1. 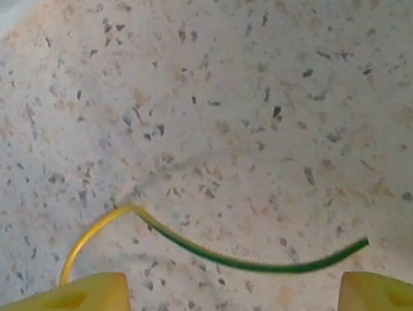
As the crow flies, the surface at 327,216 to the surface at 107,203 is 2.4 in.
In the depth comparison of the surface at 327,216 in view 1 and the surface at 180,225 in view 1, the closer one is the surface at 327,216 in view 1.
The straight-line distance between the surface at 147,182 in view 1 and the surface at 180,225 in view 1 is 0.5 in.
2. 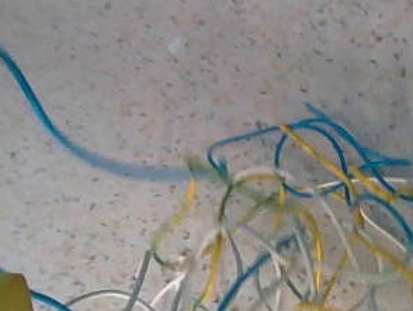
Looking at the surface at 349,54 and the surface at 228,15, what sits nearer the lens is the surface at 349,54.
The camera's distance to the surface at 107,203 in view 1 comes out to 5.7 in.
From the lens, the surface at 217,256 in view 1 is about 5.1 in away.
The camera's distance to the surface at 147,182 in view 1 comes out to 5.3 in.
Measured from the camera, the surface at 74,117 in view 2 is 12.4 in away.
